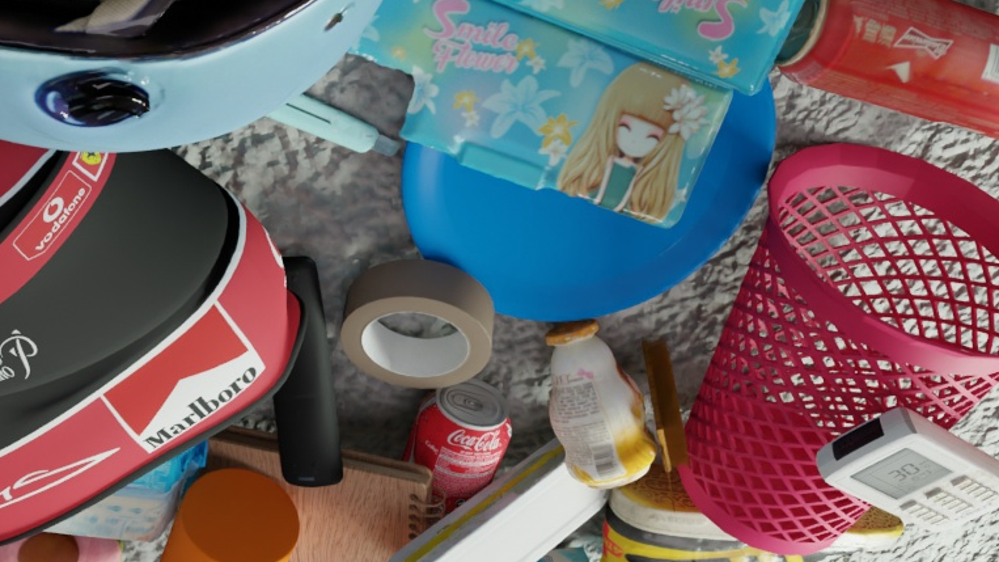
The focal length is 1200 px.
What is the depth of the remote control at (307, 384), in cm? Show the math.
Opposite edges: (288, 256), (313, 487)
Real span parallel to the image plane ≈ 14.4 cm
Apparent span = √((313 - 288)² + (487 - 256)²) = 232 px
Depth = focal length · real span / apparent span = 1200 · 14.4 / 232 = 74.5 cm
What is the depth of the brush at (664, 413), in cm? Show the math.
Opposite edges: (654, 339), (683, 507)
Real span parallel to the image plane ≈ 11.2 cm
Apparent span = √((683 - 654)² + (507 - 339)²) = 170 px
Depth = focal length · real span / apparent span = 1200 · 11.2 / 170 = 79.1 cm
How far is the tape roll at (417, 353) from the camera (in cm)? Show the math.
Opposite edges: (340, 325), (493, 325)
Real span parallel to the image plane ≈ 9.5 cm
Apparent span = 493 - 340 = 153 px
Depth = focal length · real span / apparent span = 1200 · 9.5 / 153 = 74.5 cm
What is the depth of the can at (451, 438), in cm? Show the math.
Opposite edges: (406, 459), (500, 391)
Real span parallel to the image plane ≈ 7.9 cm
Apparent span = √((500 - 406)² + (459 - 391)²) = 116 px
Depth = focal length · real span / apparent span = 1200 · 7.9 / 116 = 81.7 cm
